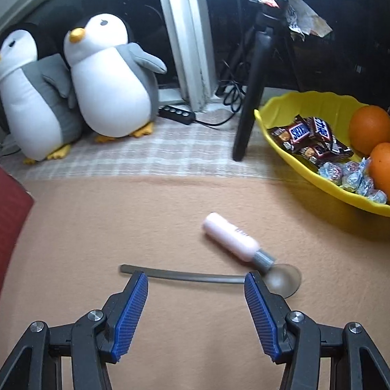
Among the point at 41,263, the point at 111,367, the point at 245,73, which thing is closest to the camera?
the point at 111,367

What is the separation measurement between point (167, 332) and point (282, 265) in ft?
0.377

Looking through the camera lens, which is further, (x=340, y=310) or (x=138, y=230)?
(x=138, y=230)

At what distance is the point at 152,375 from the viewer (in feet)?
0.405

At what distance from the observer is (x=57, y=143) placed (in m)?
0.317

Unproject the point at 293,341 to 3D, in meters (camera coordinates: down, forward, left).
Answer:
(0.053, 0.057, -0.037)

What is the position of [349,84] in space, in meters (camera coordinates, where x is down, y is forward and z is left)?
(-0.211, 0.263, -0.274)

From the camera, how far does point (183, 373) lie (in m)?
0.123

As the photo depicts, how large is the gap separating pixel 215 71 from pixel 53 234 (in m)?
0.342

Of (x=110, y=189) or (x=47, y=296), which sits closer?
(x=47, y=296)

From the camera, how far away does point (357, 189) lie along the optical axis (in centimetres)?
17.3

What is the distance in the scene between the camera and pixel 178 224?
20.9cm

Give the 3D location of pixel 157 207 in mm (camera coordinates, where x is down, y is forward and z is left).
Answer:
(13, 225, 41)

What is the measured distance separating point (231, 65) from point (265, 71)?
67 mm

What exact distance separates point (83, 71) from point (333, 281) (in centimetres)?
38.3

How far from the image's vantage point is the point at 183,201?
0.737ft

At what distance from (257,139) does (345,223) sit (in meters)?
0.156

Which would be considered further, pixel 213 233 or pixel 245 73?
pixel 245 73

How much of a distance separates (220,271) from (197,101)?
0.868 feet

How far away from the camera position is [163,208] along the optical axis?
0.224m

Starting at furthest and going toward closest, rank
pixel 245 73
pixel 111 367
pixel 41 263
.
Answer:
1. pixel 245 73
2. pixel 41 263
3. pixel 111 367

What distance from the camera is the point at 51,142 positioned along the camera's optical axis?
0.307 meters

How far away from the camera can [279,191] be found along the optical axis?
0.706 ft
